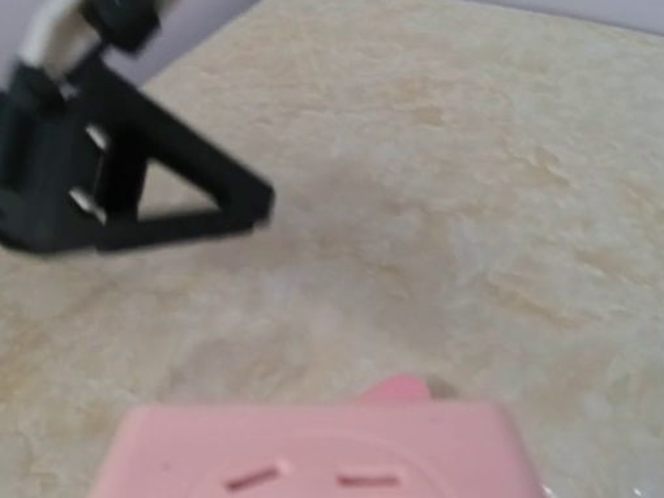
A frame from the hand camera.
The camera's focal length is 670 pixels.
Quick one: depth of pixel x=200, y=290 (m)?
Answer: 0.457 meters
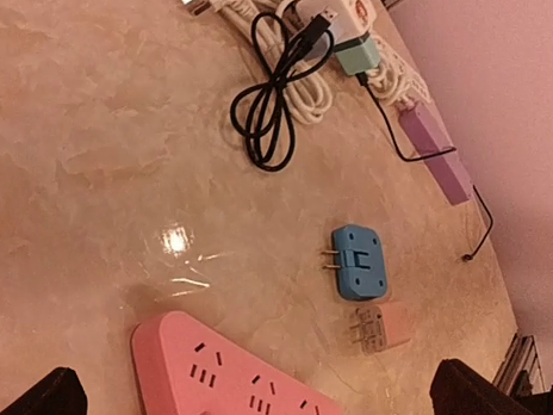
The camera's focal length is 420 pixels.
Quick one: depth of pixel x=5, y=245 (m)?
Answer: 0.188 meters
